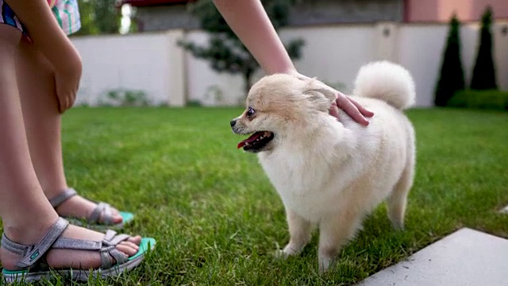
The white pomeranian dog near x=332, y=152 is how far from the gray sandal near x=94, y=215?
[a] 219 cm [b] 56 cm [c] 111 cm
[b]
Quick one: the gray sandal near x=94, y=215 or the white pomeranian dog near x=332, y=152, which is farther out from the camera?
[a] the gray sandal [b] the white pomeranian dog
[a]
